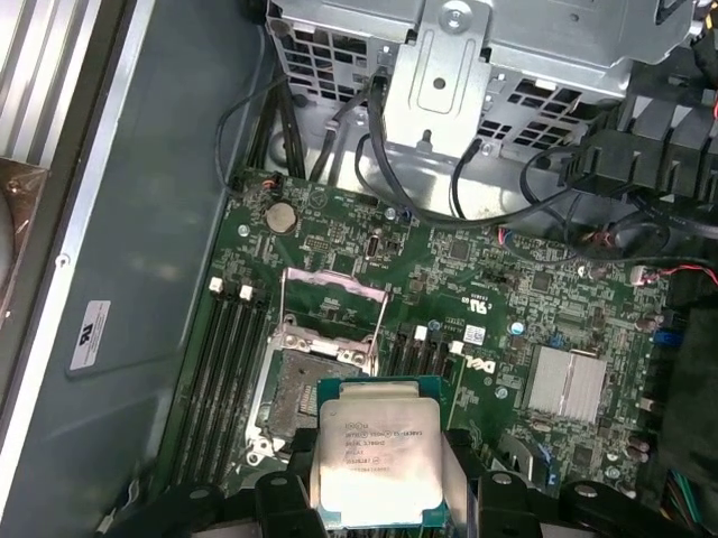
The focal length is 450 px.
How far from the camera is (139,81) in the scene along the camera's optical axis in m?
0.167

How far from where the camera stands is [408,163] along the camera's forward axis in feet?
1.051

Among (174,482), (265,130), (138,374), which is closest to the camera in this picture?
(138,374)

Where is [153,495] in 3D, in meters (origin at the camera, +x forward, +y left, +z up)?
(0.290, 0.134, -0.146)

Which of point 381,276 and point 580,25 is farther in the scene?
point 381,276

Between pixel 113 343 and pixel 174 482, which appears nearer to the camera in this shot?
pixel 113 343

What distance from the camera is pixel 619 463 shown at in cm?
29.0

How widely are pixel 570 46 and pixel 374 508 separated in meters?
0.236

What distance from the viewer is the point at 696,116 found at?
226 millimetres

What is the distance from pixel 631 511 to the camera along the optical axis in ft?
0.321

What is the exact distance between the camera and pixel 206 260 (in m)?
0.299

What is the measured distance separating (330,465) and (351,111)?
24.6 centimetres

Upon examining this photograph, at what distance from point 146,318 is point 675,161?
291 mm

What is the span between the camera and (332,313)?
300 millimetres

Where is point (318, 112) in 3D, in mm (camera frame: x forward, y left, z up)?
(328, 28, 119)

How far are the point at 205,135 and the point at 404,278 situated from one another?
0.498ft

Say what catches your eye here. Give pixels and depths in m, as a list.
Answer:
- cpu cover (336, 279): 0.297 m

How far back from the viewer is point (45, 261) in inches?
6.06
